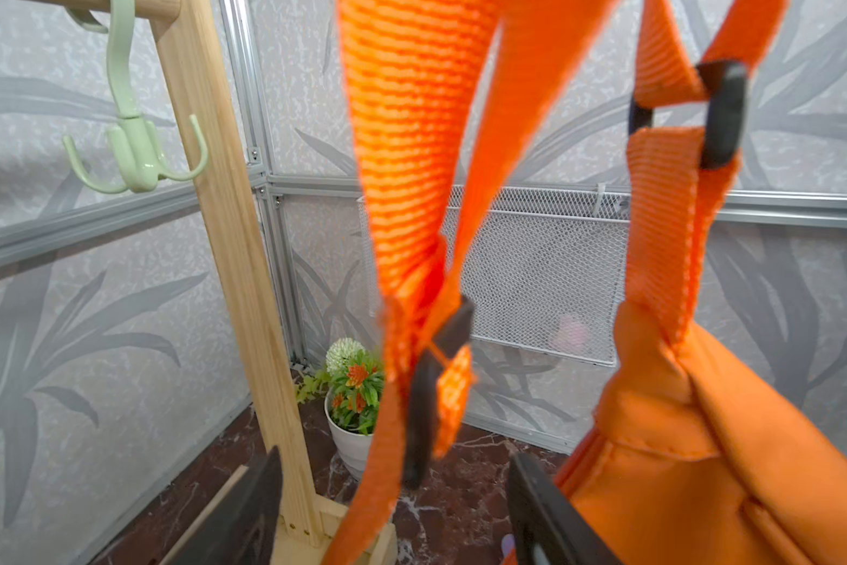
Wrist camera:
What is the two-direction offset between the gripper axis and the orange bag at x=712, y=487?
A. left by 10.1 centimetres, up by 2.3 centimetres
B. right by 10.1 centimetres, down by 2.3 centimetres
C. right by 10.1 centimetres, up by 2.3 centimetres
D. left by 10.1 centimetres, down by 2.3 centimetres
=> B.
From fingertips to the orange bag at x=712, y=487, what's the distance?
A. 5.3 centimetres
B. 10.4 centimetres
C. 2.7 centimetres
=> B.
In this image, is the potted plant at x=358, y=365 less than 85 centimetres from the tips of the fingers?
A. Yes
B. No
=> A.
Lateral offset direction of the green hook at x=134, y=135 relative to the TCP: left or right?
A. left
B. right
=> A.
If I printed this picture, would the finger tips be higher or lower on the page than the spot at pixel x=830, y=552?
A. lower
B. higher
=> B.
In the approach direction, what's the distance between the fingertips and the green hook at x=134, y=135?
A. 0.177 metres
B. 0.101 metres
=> A.
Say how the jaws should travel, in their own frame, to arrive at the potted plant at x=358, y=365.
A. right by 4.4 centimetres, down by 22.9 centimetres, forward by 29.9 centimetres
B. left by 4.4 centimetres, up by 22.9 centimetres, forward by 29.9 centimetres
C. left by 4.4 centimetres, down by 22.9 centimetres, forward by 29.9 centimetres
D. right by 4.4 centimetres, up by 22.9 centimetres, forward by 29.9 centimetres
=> C.
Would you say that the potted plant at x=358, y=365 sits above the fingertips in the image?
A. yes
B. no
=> A.
